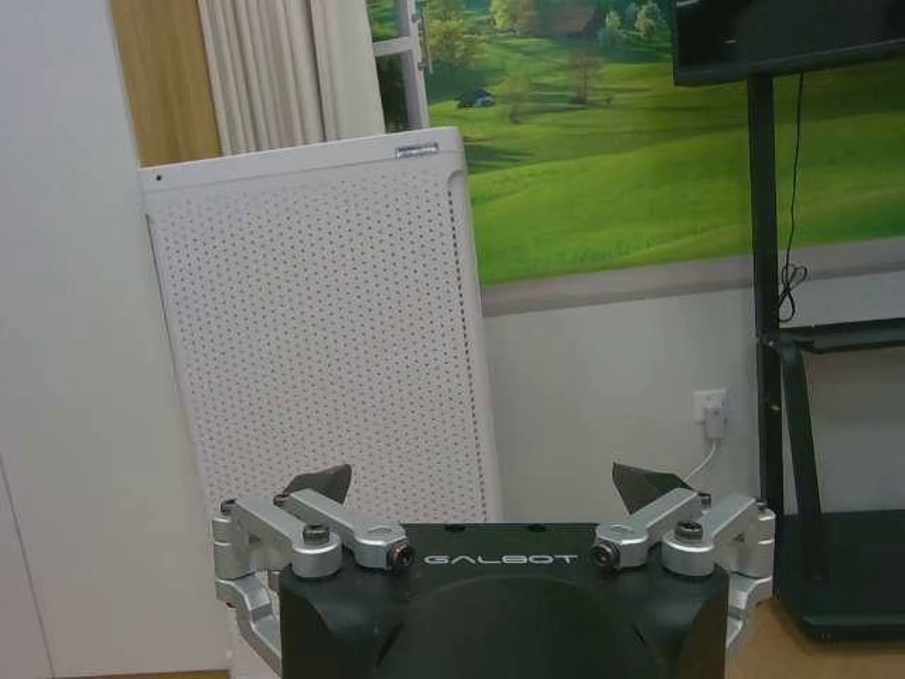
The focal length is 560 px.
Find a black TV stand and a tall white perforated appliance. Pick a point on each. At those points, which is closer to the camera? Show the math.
Black TV stand: at (840, 562), depth: about 123.7 cm
Tall white perforated appliance: at (318, 272), depth: about 93.5 cm
Comparison: 93.5 < 123.7
Closer: tall white perforated appliance
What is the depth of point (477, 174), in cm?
139.8
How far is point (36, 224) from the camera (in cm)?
99.6
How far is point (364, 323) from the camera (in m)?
0.945
